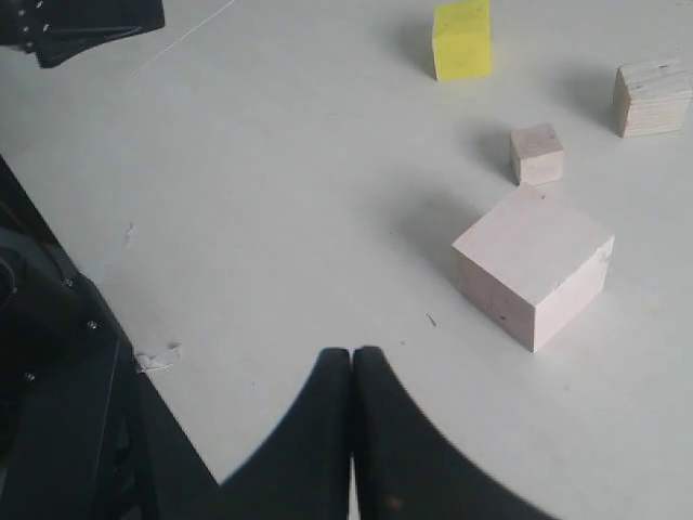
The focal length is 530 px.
I need the approach-axis distance from the fingertips to the smallest pale cube at pixel (537, 152).
38 centimeters

How far is the plywood cube at pixel (533, 259) from my fingertips?
29 centimeters

Estimate the left/right move needed to align the gripper with the smallest pale cube at pixel (537, 152).
18 centimeters to the right

